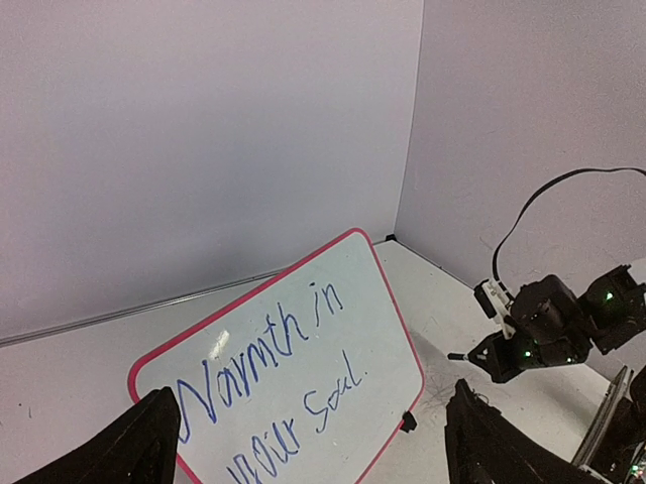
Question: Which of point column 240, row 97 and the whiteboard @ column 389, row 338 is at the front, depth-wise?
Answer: the whiteboard @ column 389, row 338

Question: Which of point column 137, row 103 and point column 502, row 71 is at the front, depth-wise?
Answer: point column 137, row 103

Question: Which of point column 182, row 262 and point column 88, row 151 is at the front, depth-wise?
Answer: point column 88, row 151

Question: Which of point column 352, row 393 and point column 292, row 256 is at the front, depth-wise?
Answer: point column 352, row 393

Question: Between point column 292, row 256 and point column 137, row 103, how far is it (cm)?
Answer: 50.4 cm

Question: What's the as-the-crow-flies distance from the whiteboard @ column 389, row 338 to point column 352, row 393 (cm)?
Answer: 10.2 cm

